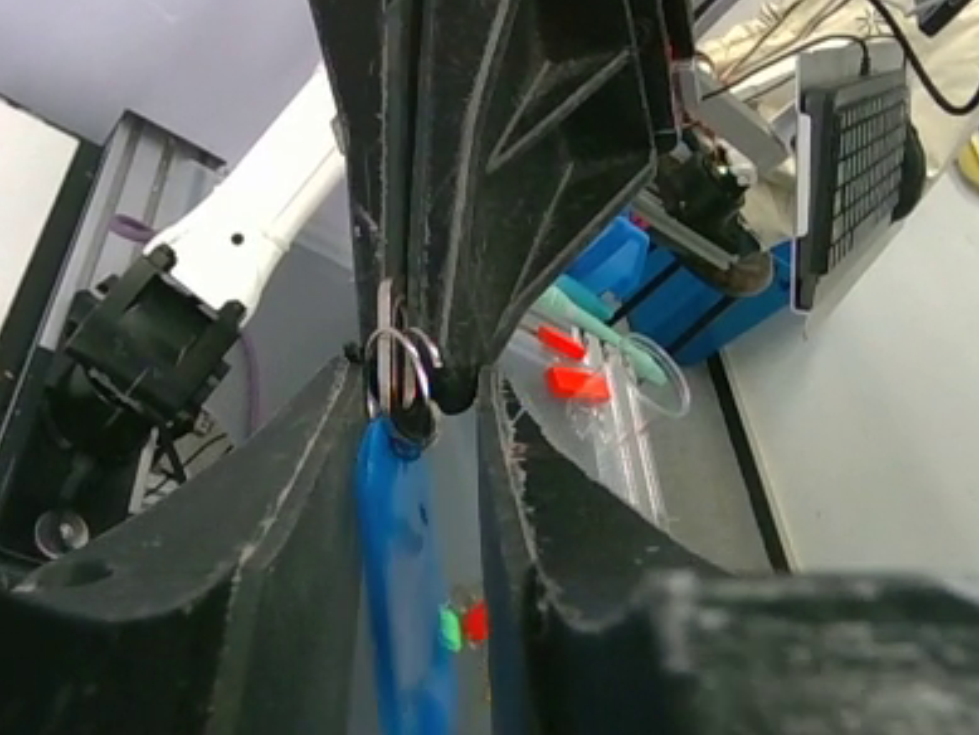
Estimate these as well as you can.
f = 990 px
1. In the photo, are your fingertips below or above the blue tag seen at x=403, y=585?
above
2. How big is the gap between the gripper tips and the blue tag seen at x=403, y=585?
3.1 cm
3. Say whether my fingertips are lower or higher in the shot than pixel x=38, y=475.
higher
